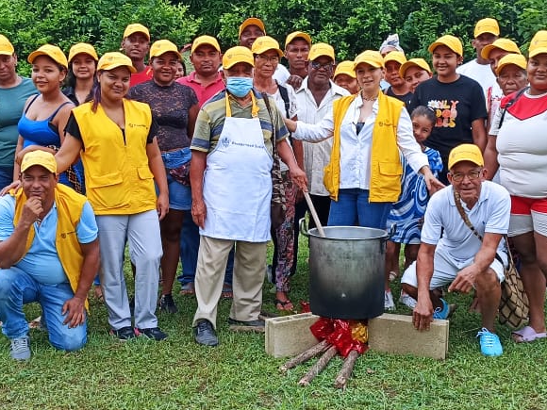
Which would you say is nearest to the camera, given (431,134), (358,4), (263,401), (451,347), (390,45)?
(263,401)

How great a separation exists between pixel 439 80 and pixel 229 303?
7.22 feet

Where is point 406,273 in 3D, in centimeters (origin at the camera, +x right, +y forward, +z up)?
(84, 529, -44)

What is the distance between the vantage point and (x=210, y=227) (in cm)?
514

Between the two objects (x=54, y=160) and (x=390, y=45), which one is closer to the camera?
(x=54, y=160)

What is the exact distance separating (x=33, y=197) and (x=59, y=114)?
877mm

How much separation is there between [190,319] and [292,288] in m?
1.16

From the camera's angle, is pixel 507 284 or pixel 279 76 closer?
pixel 507 284

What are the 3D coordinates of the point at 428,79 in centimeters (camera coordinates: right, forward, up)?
(113, 606, 91)

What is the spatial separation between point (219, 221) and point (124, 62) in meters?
1.12

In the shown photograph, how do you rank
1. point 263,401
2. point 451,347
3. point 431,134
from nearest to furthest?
point 263,401, point 451,347, point 431,134

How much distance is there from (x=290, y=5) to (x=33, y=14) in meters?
3.47

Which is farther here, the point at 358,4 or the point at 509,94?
the point at 358,4

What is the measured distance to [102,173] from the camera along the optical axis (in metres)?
4.85

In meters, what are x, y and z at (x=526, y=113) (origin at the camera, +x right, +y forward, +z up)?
(1.47, 4.85, 0.53)

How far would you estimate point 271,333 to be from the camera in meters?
4.79

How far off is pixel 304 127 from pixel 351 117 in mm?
327

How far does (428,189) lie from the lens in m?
5.58

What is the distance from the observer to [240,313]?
17.7 feet

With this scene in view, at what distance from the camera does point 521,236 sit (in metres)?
5.05

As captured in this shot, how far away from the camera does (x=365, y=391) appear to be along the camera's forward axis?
4269 mm

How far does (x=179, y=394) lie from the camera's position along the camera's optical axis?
4.21 metres

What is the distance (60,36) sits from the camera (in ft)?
35.8
